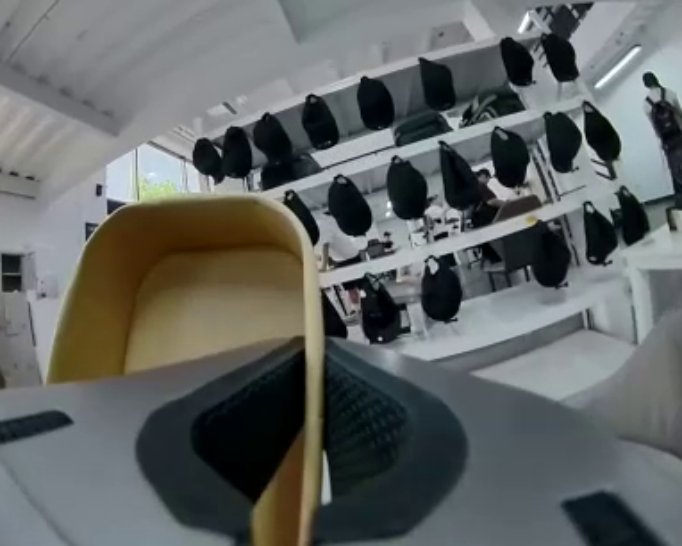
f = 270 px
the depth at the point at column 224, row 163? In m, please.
1.076 meters.
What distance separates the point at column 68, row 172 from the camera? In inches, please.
76.8 inches.
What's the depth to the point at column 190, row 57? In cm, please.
143.5 centimeters.
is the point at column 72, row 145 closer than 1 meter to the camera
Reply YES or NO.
NO.
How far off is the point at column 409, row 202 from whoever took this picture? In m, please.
0.982 meters.
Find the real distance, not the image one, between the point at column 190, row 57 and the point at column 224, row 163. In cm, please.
133.1 centimeters.
